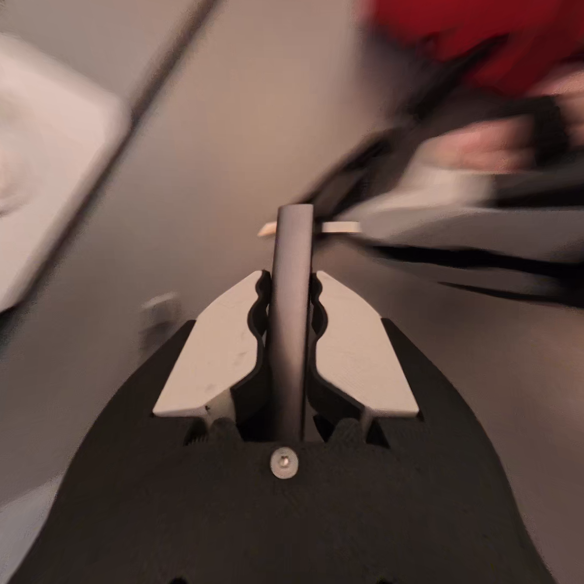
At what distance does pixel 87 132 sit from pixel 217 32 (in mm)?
143

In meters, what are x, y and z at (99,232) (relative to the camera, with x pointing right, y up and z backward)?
(-0.162, 0.050, -0.206)

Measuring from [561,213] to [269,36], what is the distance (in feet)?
0.872

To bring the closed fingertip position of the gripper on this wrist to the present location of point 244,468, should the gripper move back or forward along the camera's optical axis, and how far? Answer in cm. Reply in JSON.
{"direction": "back", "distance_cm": 9.5}

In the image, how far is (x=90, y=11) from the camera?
0.219 m

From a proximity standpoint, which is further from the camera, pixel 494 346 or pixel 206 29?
pixel 206 29

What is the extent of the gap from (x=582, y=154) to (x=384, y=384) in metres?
0.088

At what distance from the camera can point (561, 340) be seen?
0.620 feet

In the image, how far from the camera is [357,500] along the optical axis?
45 millimetres

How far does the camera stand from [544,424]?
0.603ft

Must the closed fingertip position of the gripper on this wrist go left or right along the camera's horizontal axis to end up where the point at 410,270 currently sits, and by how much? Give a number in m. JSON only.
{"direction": "right", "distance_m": 0.067}

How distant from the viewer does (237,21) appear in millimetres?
218

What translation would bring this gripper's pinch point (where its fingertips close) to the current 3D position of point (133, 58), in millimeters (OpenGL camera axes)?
(-139, 197, -72)

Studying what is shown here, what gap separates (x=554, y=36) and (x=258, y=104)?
8.11 inches

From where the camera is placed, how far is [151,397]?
2.61 inches

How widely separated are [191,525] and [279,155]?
22.8 centimetres

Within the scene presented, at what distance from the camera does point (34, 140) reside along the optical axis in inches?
8.18

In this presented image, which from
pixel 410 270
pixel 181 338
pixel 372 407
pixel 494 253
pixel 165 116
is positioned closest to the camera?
pixel 372 407

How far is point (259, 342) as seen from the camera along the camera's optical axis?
8.3cm

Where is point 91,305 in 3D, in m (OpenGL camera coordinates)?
(-0.167, -0.011, -0.204)

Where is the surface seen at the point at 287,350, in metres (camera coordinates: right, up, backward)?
(-0.002, -0.028, -0.115)

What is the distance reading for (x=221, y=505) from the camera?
4.4 centimetres

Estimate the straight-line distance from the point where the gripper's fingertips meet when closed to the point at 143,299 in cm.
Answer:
13.6

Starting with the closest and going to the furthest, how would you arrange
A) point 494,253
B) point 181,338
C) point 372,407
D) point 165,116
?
point 372,407
point 181,338
point 494,253
point 165,116

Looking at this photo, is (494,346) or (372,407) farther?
(494,346)

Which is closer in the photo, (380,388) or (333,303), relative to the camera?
(380,388)

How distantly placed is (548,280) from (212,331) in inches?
5.83
